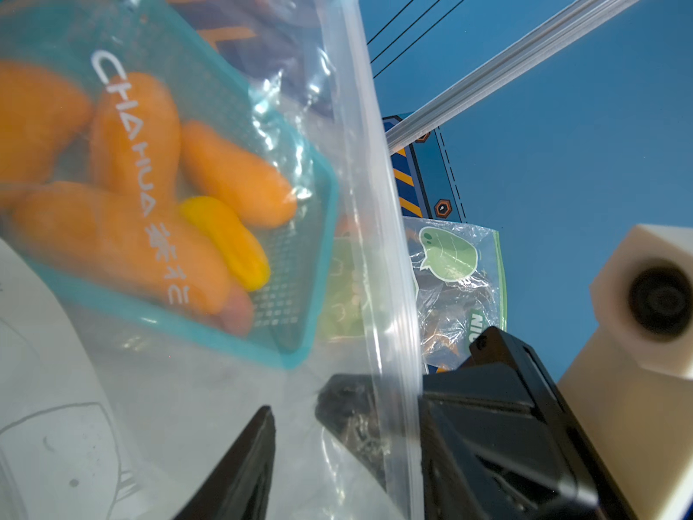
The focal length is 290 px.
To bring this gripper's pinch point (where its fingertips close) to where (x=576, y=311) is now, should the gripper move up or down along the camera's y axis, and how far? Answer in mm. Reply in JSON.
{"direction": "down", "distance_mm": 43}

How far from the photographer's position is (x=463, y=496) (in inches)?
2.69

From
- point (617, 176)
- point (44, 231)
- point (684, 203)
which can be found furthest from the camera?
point (617, 176)

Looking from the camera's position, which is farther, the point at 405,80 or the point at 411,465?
the point at 405,80

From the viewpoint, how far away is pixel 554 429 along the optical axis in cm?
10.7

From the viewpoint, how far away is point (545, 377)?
0.437 ft

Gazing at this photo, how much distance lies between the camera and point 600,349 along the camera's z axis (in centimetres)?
11.0

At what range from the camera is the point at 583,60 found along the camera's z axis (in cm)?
53.6

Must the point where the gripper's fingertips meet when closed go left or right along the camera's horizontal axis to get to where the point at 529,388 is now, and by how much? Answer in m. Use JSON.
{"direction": "right", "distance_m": 0.074}

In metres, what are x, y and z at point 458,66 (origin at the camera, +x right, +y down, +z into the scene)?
(0.238, -0.383, 0.607)

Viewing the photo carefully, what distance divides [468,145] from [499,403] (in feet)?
2.23

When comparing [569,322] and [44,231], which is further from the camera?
[569,322]

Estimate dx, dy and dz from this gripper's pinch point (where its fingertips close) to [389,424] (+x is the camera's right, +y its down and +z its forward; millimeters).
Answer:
(14, 7, 11)

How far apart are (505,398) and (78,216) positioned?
28.3cm

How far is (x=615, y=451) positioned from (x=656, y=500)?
0.60 inches

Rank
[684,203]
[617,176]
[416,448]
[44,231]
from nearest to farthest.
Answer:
1. [416,448]
2. [44,231]
3. [684,203]
4. [617,176]

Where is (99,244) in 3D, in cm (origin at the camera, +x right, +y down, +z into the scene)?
(-17.8, -1.1, 21.2)

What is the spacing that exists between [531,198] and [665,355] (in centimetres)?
61.4

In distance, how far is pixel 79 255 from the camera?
0.679ft

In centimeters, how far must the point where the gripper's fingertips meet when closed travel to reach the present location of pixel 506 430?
5.7

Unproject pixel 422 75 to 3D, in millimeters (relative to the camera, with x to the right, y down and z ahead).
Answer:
(162, -367, 610)

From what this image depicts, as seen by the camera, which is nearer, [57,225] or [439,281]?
[57,225]

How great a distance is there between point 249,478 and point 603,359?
126 millimetres

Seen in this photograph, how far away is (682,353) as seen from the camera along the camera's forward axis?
0.07 metres

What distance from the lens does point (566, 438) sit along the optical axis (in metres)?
0.11

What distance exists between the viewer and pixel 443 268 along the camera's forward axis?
18.36 inches

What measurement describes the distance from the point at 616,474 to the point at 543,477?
3.0 centimetres
